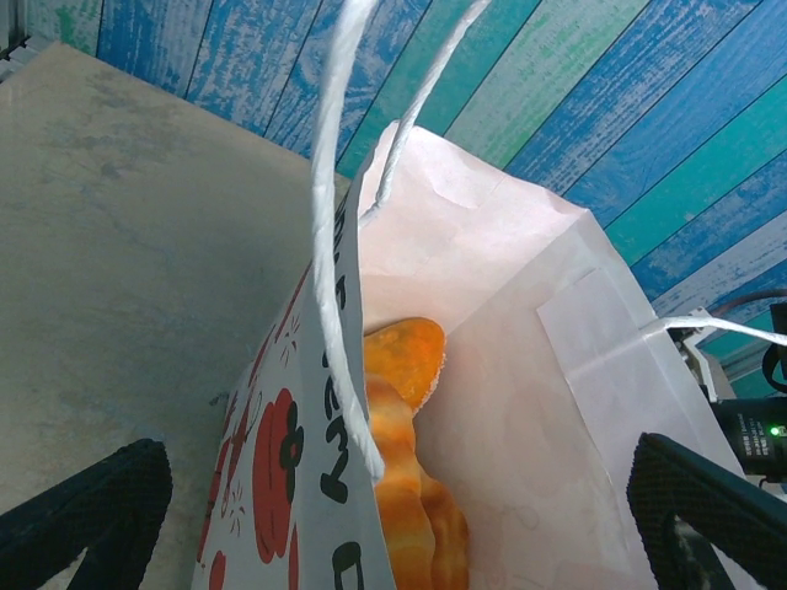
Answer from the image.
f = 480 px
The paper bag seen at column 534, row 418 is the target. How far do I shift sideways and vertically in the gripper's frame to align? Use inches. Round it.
3 right, 4 down

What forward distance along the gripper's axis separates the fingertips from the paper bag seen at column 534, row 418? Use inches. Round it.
5

